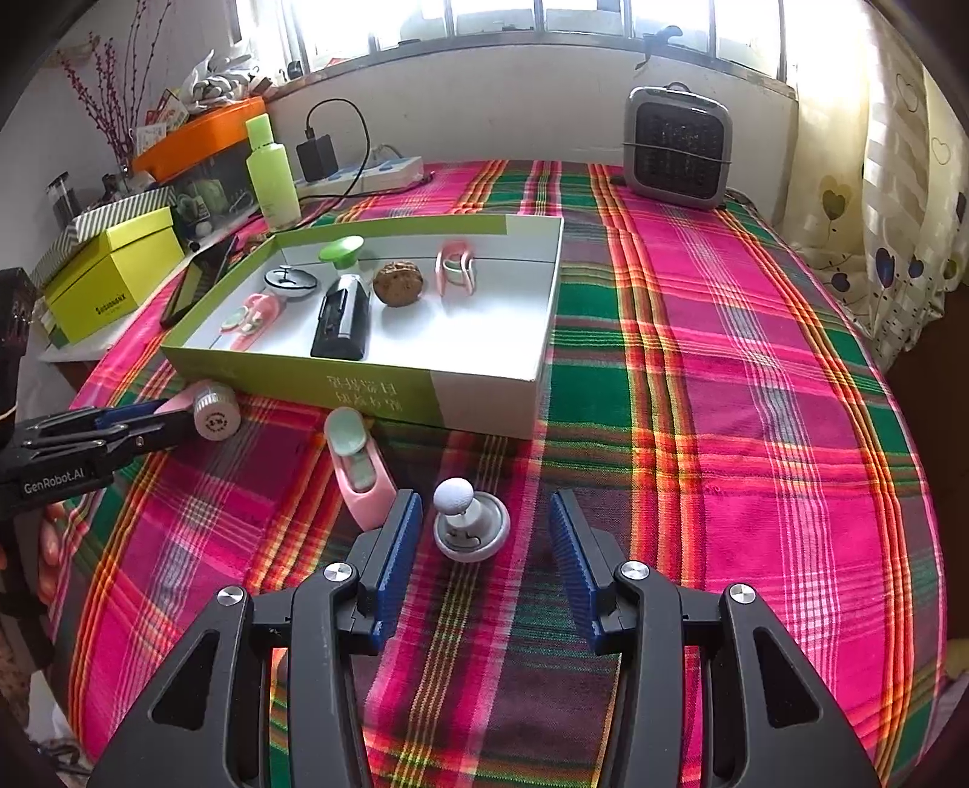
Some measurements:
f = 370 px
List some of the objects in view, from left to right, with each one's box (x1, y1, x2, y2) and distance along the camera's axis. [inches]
green and white box: [162, 214, 563, 438]; 7.2 in
pink plastic clip: [220, 293, 283, 352]; 8.3 in
green bottle: [246, 114, 301, 230]; 12.2 in
white power strip: [296, 157, 425, 199]; 15.5 in
pink plastic clip: [324, 407, 397, 531]; 4.9 in
white round knob: [434, 478, 474, 516]; 4.2 in
pink plastic clip: [435, 241, 476, 297]; 8.7 in
gray space heater: [624, 83, 732, 209]; 10.5 in

